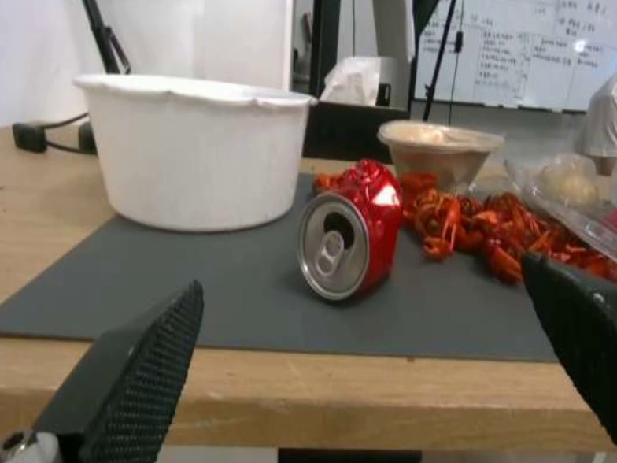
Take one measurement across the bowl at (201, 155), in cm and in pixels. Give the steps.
Actual size: about 17.8 cm
Endpoints: (98, 146), (298, 165)
Size in pixels = sqrt((298 - 98)^2 + (165 - 146)^2) = 201 px
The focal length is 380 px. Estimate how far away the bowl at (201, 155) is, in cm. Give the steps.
Depth = focal length * actual size / size in pixels = 380 * 17.8 / 201 = 33.7 cm
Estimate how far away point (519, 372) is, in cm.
21.5
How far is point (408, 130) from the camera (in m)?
0.546
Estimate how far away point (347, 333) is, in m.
0.231
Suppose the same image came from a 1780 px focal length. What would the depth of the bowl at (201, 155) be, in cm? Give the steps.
Depth = focal length * actual size / size in pixels = 1780 * 17.8 / 201 = 157.6 cm
